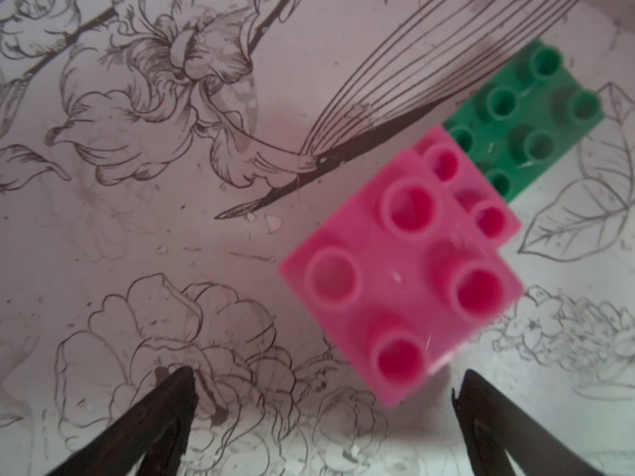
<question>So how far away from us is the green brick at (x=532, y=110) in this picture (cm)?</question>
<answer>7.8 cm or so.</answer>
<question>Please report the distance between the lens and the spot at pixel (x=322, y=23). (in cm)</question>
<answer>10.4 cm, roughly.</answer>
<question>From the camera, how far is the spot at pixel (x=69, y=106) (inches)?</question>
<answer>Roughly 4.6 in.</answer>
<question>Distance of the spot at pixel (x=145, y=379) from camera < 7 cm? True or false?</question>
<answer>false</answer>
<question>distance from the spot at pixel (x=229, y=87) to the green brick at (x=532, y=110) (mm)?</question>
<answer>My estimate is 107 mm.</answer>
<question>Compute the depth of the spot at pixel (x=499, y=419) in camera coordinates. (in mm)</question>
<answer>It's roughly 73 mm from the lens.</answer>
